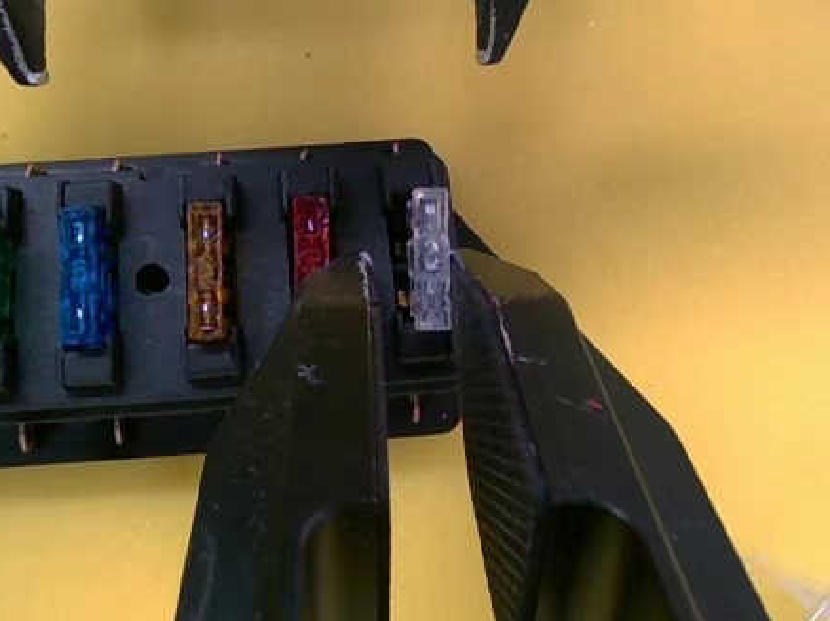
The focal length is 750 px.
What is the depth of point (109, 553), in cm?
12.1
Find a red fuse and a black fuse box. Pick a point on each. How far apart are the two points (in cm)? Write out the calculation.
Red fuse: at (206, 217), depth ≈ 11.2 cm
Black fuse box: at (147, 394), depth ≈ 10.9 cm
Offset across the image ≈ 2.7 cm
Depth offset = 11.2 - 10.9 = 0.3 cm
Distance = √(offset across the image² + depth offset²) = √(2.7² + 0.3²) = 2.7 cm
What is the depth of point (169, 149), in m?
0.142
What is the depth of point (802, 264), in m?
0.143
